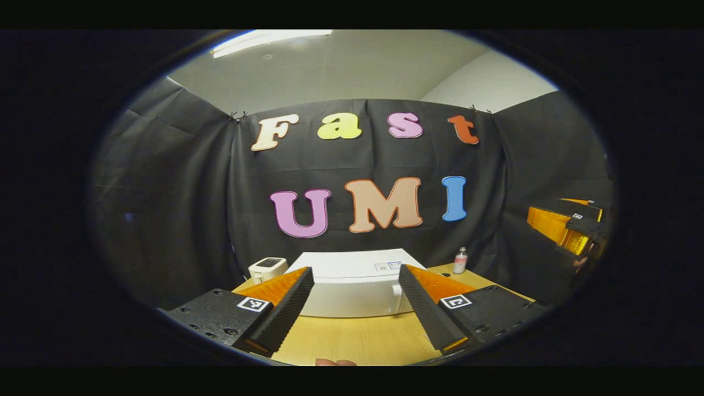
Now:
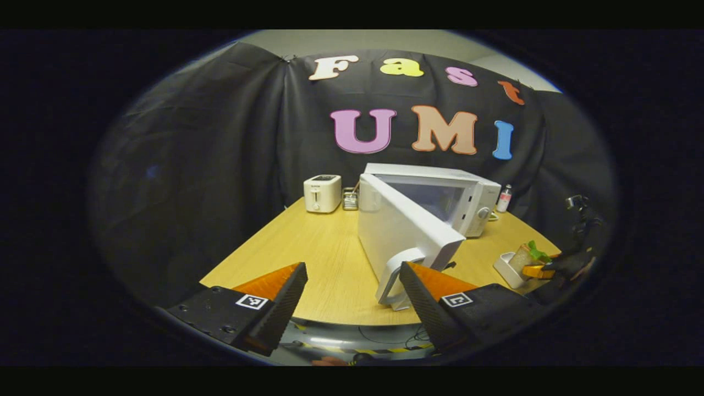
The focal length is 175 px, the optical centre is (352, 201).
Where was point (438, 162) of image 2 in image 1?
[379, 242]
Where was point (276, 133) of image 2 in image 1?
[226, 214]
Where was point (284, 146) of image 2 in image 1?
[233, 227]
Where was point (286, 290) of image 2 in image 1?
on the gripper
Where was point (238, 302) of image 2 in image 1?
on the gripper
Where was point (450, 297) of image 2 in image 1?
on the gripper
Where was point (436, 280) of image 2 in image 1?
on the gripper
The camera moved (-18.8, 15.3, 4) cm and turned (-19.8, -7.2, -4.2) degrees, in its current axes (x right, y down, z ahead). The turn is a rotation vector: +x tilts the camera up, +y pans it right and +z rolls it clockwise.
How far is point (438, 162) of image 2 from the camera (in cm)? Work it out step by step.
Match in image 1: (379, 242)
Lens distortion: too large to triangulate
Depth by eye ≈ 76.9 cm
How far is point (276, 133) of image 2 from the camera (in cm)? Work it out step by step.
Match in image 1: (226, 214)
Lens distortion: too large to triangulate
Depth by eye ≈ 80.7 cm
